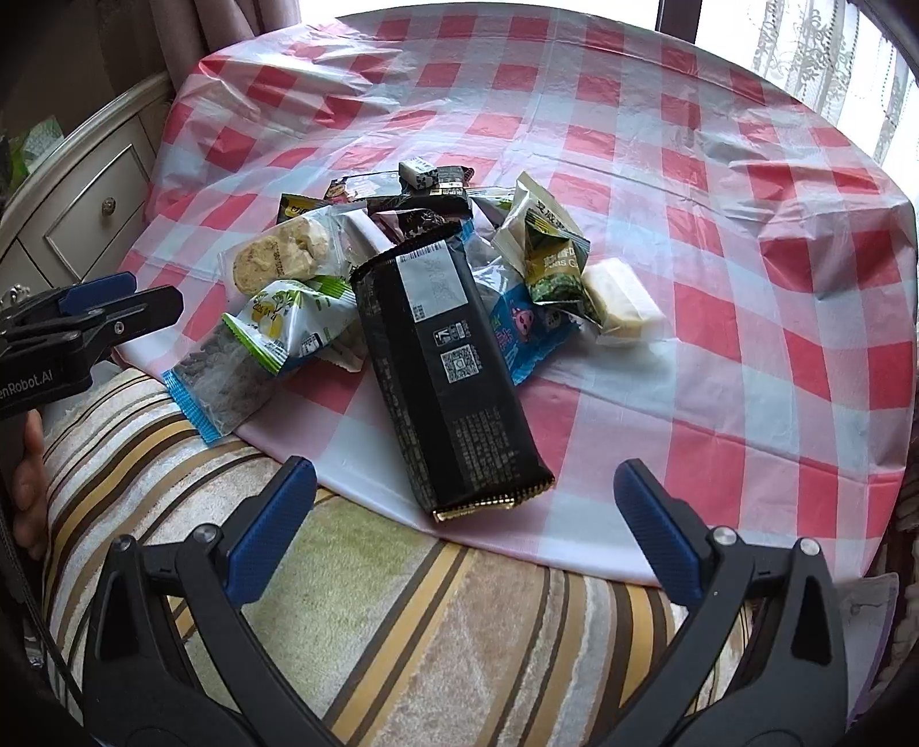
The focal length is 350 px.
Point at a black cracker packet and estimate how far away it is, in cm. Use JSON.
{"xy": [467, 447], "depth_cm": 13.9}
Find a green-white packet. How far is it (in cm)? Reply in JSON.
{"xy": [285, 322], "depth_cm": 14.7}
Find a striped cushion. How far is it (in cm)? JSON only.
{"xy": [406, 636], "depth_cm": 8.7}
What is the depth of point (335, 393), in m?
0.182
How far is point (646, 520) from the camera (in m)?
0.084
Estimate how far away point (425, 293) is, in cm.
15.7
